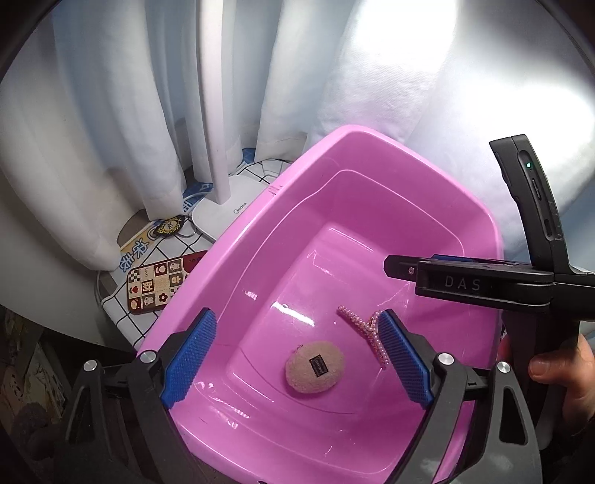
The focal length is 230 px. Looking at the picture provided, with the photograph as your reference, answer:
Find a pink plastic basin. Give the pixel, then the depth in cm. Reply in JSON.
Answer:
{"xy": [372, 156], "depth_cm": 27.1}

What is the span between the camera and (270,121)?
350mm

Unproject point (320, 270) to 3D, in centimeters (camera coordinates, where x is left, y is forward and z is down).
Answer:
(-3.5, 35.5, 3.2)

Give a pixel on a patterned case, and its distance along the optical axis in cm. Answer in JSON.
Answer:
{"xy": [163, 283], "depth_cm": 30.9}

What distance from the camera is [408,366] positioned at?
0.07 meters

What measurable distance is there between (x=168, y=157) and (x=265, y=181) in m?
0.20

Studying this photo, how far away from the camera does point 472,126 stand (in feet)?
0.68

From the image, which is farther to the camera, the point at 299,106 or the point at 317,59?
the point at 299,106

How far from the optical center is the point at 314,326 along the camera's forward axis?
31.3 centimetres

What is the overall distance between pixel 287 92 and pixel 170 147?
0.20 metres

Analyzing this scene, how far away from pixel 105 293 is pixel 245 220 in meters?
0.34

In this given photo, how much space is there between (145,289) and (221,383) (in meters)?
0.19

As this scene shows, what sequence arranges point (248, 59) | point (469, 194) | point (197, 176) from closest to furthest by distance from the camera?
point (469, 194)
point (248, 59)
point (197, 176)

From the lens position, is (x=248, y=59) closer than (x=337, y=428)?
No

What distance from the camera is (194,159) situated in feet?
1.21

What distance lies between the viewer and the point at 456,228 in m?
0.27

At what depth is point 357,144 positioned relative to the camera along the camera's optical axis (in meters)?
0.26

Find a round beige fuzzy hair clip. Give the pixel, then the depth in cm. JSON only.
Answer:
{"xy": [314, 366], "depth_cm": 24.9}

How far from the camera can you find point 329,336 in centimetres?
30.8

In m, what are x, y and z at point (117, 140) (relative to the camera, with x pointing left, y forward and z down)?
(0.237, 0.202, -0.143)
